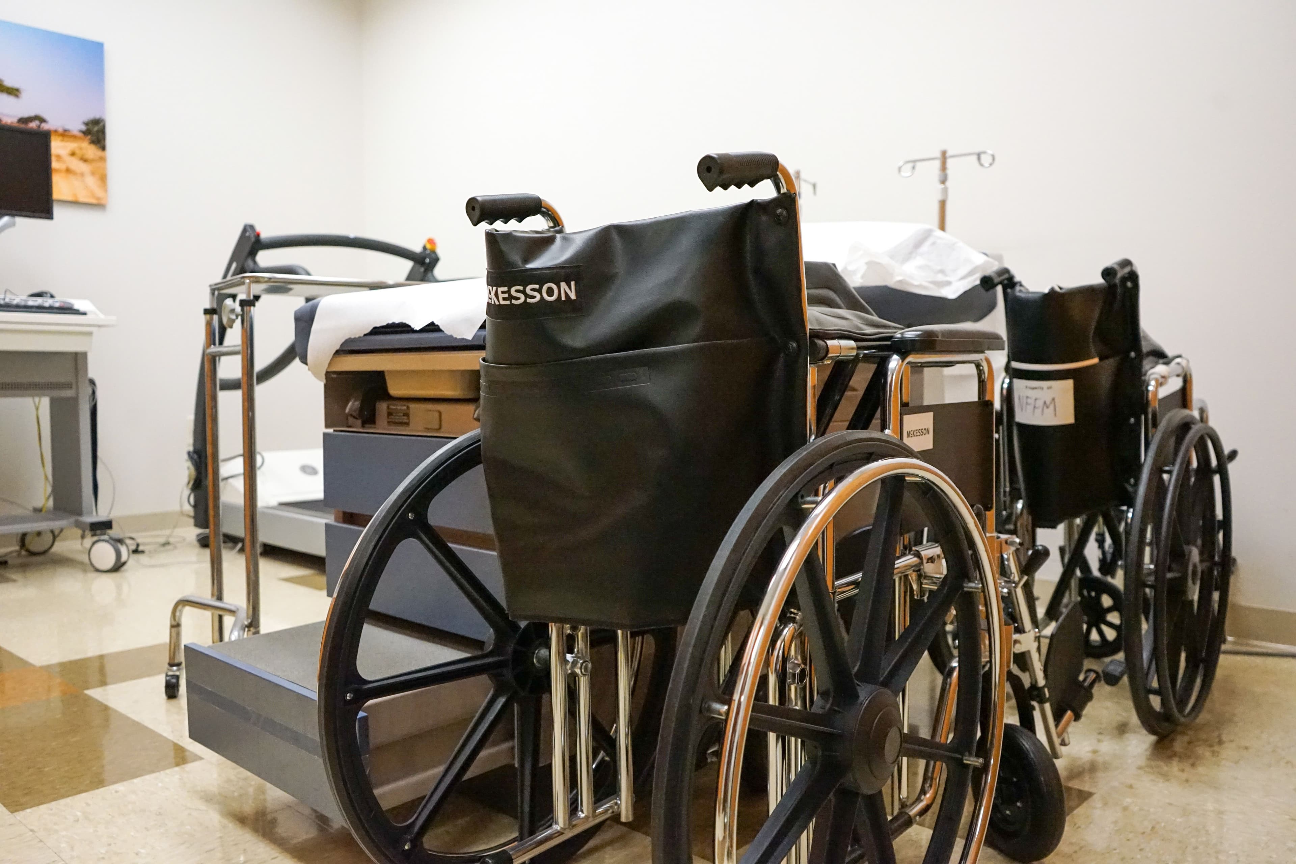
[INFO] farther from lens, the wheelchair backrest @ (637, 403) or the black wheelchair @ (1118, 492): The black wheelchair
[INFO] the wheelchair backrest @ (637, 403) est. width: 0.40 meters
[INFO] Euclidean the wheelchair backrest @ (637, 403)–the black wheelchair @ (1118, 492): 1.36 meters
